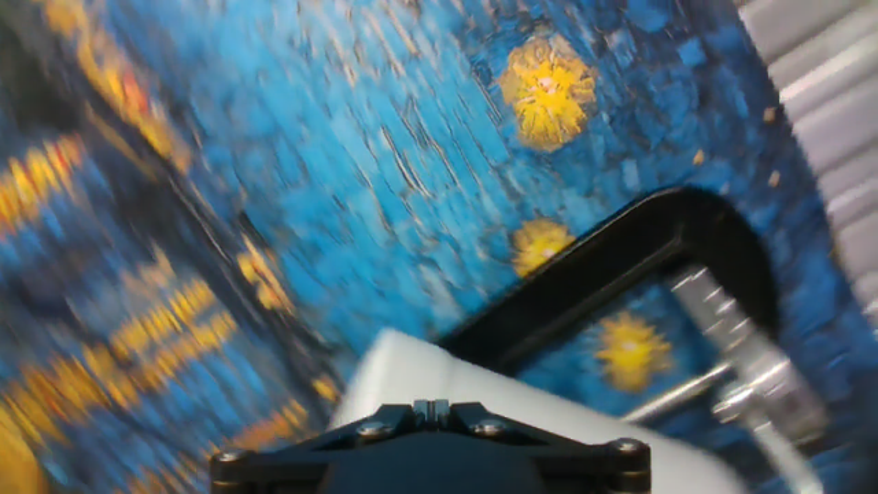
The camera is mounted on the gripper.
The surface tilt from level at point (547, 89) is 0°.
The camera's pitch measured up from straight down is 19°.
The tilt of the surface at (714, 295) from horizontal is 1°.
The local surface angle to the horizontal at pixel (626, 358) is 1°.
